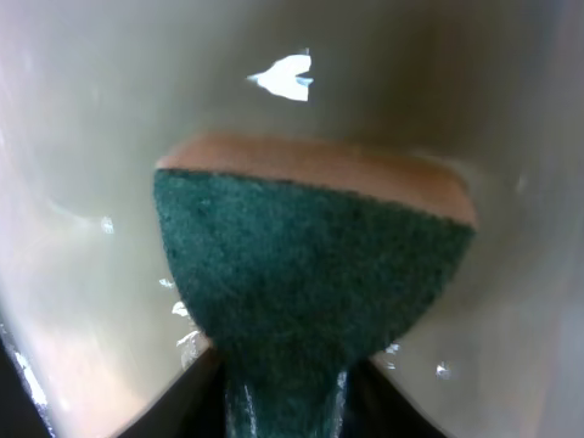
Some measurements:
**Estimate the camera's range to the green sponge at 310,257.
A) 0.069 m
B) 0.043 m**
A) 0.069 m

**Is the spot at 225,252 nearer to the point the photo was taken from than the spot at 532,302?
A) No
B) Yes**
B) Yes

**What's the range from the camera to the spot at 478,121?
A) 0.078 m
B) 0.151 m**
A) 0.078 m

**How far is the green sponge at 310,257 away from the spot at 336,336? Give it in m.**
0.017 m

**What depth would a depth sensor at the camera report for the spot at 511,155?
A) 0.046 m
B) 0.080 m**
B) 0.080 m

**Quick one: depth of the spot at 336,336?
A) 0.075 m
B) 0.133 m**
A) 0.075 m

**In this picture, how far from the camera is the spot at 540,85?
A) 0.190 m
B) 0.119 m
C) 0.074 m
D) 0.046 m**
C) 0.074 m

